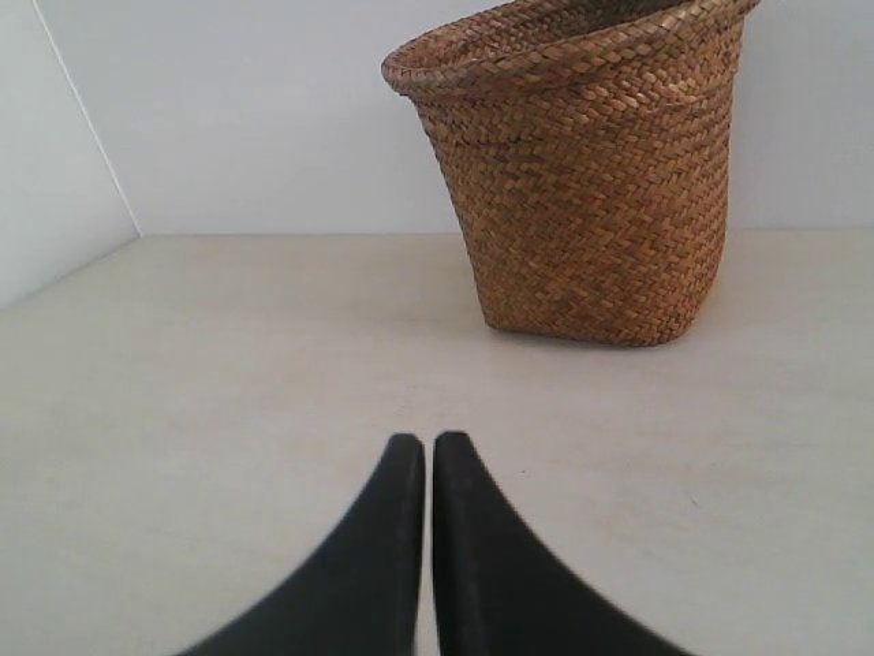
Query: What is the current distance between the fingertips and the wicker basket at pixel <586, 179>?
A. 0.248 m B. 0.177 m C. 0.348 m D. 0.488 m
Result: C.
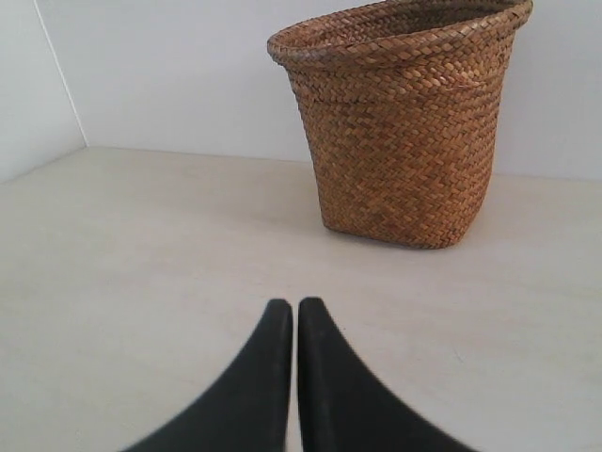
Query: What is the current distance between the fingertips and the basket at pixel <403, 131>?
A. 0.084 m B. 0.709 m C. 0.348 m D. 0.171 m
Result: C.
